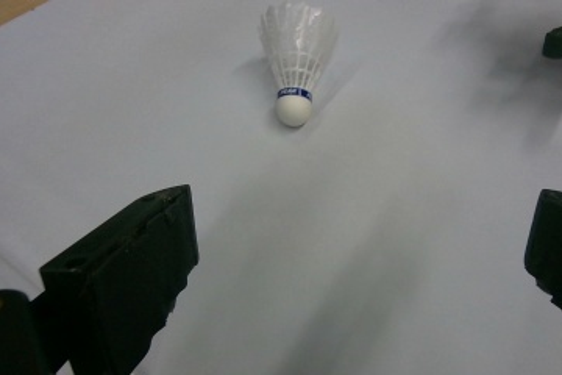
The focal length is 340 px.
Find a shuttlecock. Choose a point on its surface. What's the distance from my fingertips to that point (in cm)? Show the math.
Where the fingertips would meet: at (358, 210), depth: about 11.4 cm
Shuttlecock: at (295, 60), depth: about 24.2 cm
Forward = object depth - fingertip depth = 24.2 - 11.4 = 12.8 cm
Right of the fingertips: about -3.4 cm
Down from the fingertips: about -9.9 cm
Total distance = sqrt(forward^2 + right^2 + down^2) = sqrt(12.8^2 + (-3.4)^2 + (-9.9)^2) = 16.5 cm
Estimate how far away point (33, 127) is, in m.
0.24
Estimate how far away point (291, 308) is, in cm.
19.5
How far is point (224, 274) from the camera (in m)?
0.20
